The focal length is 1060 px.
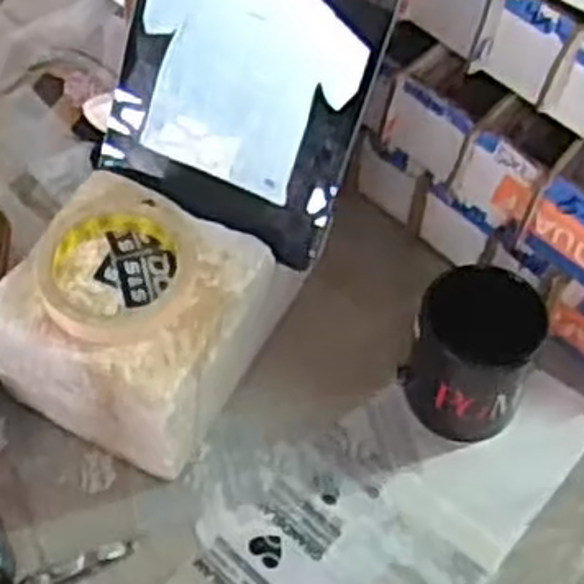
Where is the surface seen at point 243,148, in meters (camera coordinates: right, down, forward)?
(-0.031, -0.092, 0.680)

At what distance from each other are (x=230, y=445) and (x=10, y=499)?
148 mm

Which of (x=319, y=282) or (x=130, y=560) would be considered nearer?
(x=130, y=560)

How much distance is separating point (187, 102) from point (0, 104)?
267mm

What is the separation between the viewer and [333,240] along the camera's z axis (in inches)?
33.39

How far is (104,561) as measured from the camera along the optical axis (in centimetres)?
67.7

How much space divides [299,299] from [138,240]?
160mm

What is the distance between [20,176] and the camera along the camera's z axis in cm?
84.5

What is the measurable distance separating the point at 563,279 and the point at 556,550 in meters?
0.179

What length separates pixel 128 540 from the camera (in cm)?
68.6

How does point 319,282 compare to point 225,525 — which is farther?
point 319,282

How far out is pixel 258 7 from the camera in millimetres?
638

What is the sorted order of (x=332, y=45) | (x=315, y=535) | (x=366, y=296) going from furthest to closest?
(x=366, y=296)
(x=315, y=535)
(x=332, y=45)

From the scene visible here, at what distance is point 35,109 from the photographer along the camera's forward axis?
87.9cm

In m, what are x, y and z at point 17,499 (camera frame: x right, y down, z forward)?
(-0.180, 0.135, 0.695)

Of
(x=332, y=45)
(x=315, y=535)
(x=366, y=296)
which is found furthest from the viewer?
(x=366, y=296)

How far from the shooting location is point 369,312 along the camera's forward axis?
78.8cm

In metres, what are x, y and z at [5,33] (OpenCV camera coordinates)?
(-0.264, -0.238, 0.969)

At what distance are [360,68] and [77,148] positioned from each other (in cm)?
31.7

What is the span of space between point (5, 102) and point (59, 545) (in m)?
0.387

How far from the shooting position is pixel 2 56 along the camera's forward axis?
37.65 inches

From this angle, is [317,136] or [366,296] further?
[366,296]

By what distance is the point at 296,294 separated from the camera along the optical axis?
784 millimetres
